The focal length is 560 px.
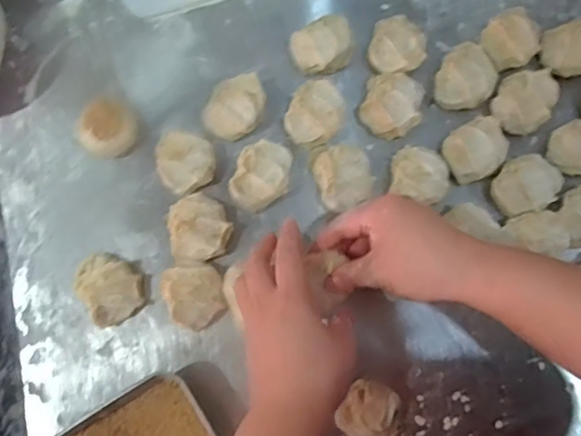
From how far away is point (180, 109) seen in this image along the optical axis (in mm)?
526

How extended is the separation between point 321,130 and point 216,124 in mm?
94

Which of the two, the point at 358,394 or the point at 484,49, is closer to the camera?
the point at 358,394

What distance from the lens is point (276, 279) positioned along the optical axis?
1.326 feet

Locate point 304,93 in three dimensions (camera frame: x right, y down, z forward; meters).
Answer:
(0.012, -0.113, 0.513)

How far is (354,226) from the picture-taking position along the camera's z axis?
0.422m

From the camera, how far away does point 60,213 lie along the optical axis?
51.4cm

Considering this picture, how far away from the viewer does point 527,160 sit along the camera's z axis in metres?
0.516

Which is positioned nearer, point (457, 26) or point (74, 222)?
point (74, 222)

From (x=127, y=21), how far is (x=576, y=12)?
0.447 metres

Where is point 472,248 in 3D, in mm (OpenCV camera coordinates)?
(118, 20, 372)

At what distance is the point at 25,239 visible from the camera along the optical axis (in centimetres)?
50.6

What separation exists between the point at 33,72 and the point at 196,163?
19.7 centimetres

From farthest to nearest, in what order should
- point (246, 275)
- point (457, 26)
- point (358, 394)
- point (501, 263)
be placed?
1. point (457, 26)
2. point (358, 394)
3. point (246, 275)
4. point (501, 263)

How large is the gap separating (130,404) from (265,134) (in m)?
0.270

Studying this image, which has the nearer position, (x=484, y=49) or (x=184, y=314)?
(x=184, y=314)

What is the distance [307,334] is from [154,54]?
0.323 meters

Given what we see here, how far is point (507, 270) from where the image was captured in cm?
35.5

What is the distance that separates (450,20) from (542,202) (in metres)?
0.204

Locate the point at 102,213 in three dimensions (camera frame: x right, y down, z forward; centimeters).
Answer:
(-17.5, -0.4, 51.5)

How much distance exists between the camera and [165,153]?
1.632 feet

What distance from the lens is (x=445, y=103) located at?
21.03 inches

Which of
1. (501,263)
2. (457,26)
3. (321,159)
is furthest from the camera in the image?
(457,26)
